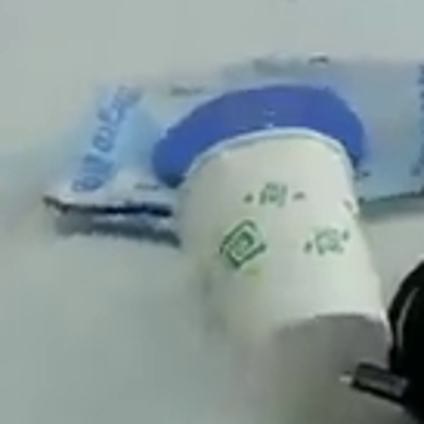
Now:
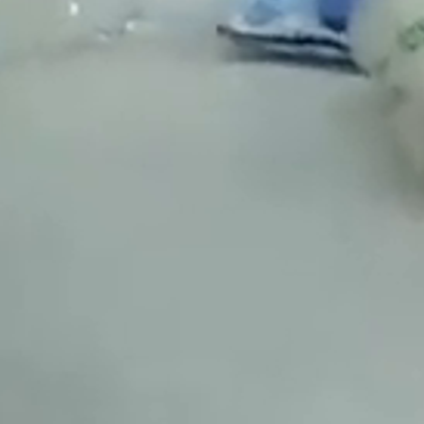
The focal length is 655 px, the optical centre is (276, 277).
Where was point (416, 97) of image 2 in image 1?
[240, 336]
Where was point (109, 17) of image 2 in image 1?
out of view
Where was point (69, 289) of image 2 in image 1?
out of view
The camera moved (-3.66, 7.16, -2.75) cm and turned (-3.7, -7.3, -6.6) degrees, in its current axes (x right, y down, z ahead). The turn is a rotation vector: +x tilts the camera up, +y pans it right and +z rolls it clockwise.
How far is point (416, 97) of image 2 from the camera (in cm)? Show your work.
Same point in image 1: (240, 336)
Lens distortion: too large to triangulate
Estimated depth ≈ 23.5 cm
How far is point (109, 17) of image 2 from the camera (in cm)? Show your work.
Same point in image 1: out of view, so can't triangulate
Estimated depth ≈ 43.0 cm
